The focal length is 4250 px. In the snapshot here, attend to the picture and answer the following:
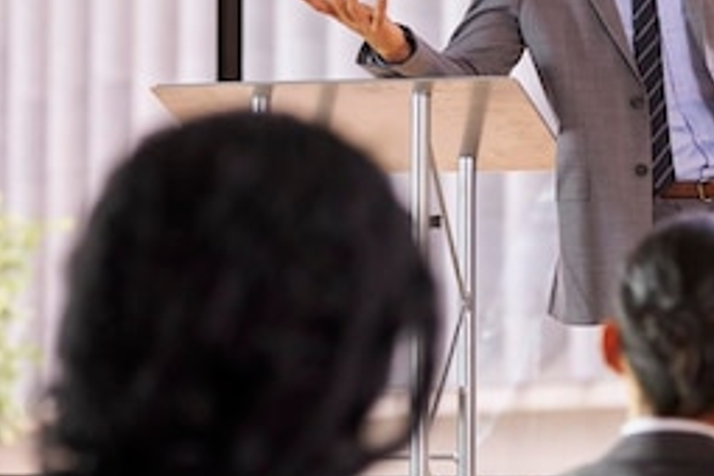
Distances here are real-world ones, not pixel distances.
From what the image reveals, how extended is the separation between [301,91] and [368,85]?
0.15 metres

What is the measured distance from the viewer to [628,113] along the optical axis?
8863 mm

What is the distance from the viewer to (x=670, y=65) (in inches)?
353

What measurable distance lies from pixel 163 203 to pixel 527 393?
26.9 feet

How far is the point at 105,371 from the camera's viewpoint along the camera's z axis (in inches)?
98.7

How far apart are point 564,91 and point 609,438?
5.97 feet

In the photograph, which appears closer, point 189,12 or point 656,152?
point 656,152

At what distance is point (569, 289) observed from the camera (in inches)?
351

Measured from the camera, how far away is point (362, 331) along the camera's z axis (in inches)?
99.0

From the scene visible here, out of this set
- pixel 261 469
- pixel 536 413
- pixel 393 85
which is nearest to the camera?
pixel 261 469

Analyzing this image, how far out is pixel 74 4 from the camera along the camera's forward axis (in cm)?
1083

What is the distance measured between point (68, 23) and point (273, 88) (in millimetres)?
3249

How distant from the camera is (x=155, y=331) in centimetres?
249

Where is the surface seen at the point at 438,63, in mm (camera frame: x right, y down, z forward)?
(164, -353, 8563)

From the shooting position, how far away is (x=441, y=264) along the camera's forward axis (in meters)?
10.4

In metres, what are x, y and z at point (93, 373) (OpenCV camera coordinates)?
(-0.16, 0.08, 2.52)

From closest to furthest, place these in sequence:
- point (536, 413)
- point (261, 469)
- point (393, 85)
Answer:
point (261, 469)
point (393, 85)
point (536, 413)

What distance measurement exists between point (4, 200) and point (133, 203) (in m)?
8.20

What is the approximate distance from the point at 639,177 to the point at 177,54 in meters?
2.30

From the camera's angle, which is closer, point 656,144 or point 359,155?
point 359,155

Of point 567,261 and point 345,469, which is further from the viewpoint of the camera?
point 567,261

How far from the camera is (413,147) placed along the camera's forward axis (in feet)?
26.3

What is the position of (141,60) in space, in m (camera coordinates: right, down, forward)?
(-0.55, -0.45, 10.83)
